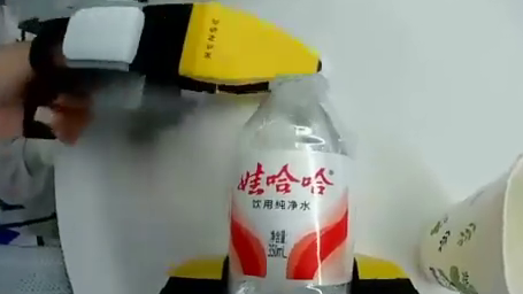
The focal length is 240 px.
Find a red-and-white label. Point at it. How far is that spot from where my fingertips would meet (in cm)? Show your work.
Where the fingertips would meet: pixel (306, 251), depth ≈ 12.8 cm
Red-and-white label: pixel (290, 233), depth ≈ 7.7 cm
Ahead = object depth − fingertip depth = 7.7 − 12.8 = -5.1 cm
Right of the fingertips ≈ -1.0 cm
Down from the fingertips ≈ -2.9 cm
Distance = √(ahead² + right² + down²) = √((-5.1)² + (-1.0)² + (-2.9)²) = 6.0 cm
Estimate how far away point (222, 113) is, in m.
0.164
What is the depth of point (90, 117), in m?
0.169
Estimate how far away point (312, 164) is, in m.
0.083
